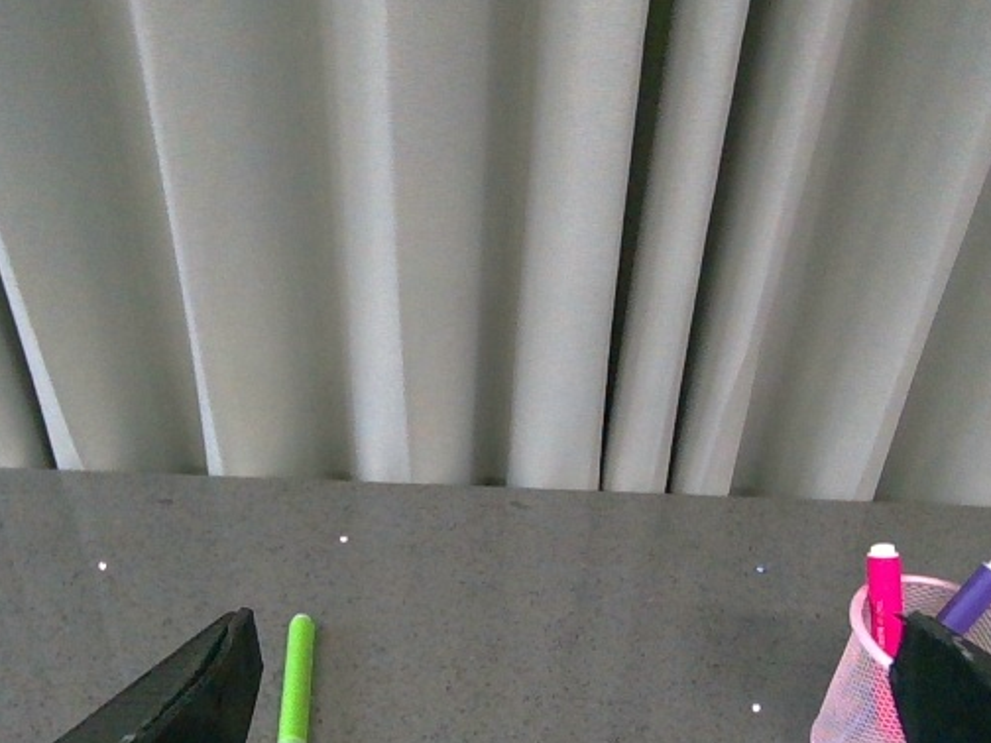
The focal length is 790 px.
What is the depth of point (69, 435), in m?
0.63
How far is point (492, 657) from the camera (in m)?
0.49
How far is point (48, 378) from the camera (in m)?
0.60
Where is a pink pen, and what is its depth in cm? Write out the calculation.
Position in the image: (883, 567)
Opposite edges: (883, 543), (887, 653)
Apparent span = √((887 − 883)² + (653 − 543)²) = 110 px
Actual span ≈ 5.4 cm
Distance from the camera = focal length × actual span ÷ apparent span = 790 × 5.4 ÷ 110 = 38.8 cm
